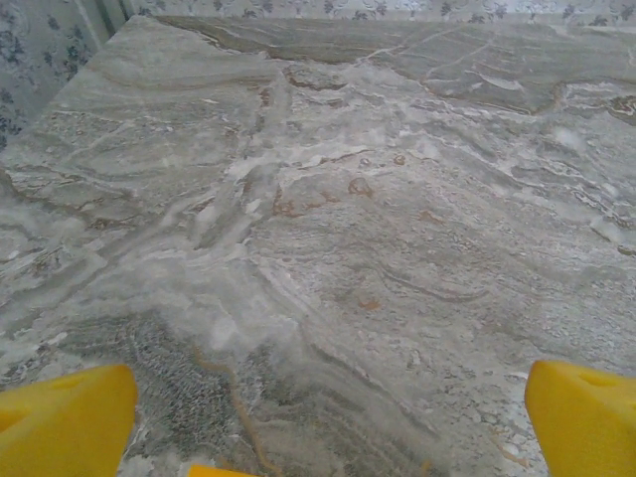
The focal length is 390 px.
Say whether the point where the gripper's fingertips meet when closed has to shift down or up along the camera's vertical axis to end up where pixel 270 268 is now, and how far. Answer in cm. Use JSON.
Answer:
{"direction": "up", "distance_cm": 2.0}

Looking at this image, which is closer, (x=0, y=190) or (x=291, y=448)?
(x=291, y=448)

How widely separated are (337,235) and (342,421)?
0.091m

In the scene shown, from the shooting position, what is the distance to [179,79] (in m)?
0.306

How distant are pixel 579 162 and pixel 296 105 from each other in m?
0.186

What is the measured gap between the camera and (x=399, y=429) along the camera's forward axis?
0.145m

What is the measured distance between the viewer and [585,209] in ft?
0.687

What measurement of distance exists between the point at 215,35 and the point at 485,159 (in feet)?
0.871

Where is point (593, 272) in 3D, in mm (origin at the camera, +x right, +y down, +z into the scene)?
(130, 16, 184)

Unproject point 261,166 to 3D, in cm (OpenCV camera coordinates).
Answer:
(-3.7, -4.4, 23.9)

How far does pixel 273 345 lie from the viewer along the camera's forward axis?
0.547 feet

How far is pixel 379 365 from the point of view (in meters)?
0.160

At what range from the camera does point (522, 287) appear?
0.181m

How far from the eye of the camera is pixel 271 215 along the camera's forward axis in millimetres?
214

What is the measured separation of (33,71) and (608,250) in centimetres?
44.6

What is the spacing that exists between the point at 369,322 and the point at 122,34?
0.357 m

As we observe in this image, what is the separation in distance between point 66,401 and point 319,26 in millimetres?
366

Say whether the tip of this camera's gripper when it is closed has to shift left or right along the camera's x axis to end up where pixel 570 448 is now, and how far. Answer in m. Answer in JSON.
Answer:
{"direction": "right", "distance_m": 0.048}

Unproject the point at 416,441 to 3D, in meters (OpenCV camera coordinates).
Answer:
(0.034, 0.074, 0.142)

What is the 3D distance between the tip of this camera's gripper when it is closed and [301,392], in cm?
6.7

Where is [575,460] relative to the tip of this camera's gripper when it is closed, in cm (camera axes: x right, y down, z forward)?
(4.9, 0.9, -1.7)

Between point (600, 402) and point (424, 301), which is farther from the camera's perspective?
point (424, 301)

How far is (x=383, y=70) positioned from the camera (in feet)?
1.000

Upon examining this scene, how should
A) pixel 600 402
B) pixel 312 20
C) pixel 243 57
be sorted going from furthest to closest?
pixel 312 20
pixel 243 57
pixel 600 402

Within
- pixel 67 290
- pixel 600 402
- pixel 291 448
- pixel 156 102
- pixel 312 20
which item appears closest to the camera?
pixel 600 402

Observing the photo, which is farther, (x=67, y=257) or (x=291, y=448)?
(x=67, y=257)

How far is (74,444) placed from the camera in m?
0.073
